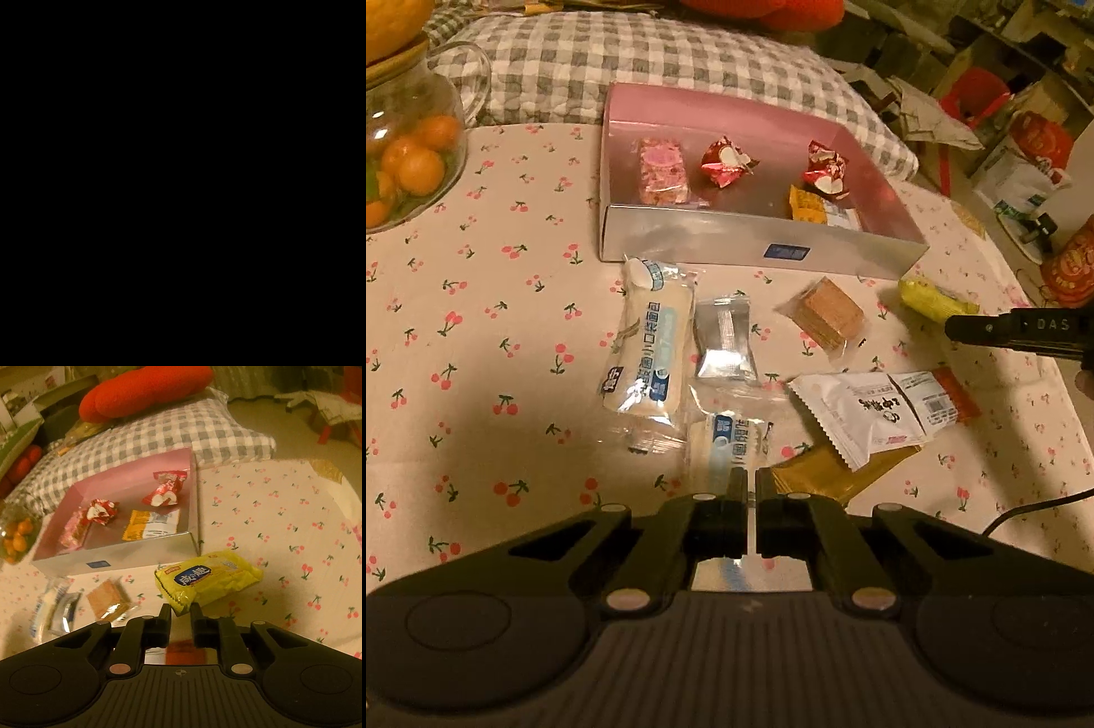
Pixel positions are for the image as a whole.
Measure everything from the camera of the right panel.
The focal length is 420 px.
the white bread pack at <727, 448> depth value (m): 0.205
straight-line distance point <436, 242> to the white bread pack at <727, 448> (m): 0.241
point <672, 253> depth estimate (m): 0.263
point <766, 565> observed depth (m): 0.188
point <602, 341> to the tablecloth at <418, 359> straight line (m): 0.114
